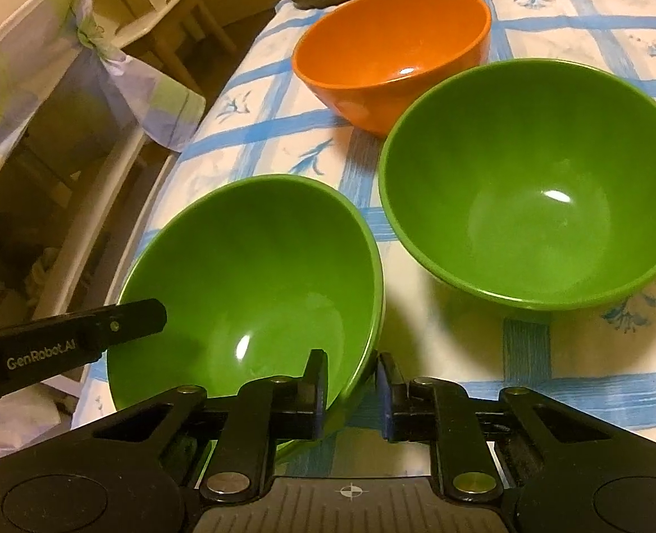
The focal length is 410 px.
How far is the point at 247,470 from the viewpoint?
0.201 feet

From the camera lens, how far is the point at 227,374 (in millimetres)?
209

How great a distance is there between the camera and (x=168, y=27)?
4.216ft

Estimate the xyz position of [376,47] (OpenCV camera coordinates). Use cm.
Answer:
(4.0, -19.0, 32.9)

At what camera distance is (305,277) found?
0.211 m

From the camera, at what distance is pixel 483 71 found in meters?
0.204

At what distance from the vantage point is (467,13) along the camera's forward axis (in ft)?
0.873

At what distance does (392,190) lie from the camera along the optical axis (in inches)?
7.35

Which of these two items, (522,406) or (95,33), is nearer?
(522,406)

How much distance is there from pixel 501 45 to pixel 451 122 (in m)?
0.191

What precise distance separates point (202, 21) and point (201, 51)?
401 millimetres

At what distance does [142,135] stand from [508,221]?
2.774 feet

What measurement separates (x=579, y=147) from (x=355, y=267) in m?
0.147

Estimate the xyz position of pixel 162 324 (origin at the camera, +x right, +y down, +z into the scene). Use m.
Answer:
(-0.081, 0.029, 0.194)

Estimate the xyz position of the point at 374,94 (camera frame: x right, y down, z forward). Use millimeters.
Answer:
(28, -105, 241)

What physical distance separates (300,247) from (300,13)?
49.0cm

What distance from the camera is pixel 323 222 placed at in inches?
7.44

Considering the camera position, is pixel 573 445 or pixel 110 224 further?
pixel 110 224

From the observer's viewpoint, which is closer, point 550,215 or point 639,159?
point 639,159

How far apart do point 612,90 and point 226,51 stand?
6.341 feet

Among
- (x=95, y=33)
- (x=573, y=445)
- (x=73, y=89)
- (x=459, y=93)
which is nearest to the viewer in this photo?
(x=573, y=445)

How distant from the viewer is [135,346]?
18.5cm

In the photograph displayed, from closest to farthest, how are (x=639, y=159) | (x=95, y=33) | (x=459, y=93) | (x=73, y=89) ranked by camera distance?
(x=639, y=159) → (x=459, y=93) → (x=95, y=33) → (x=73, y=89)
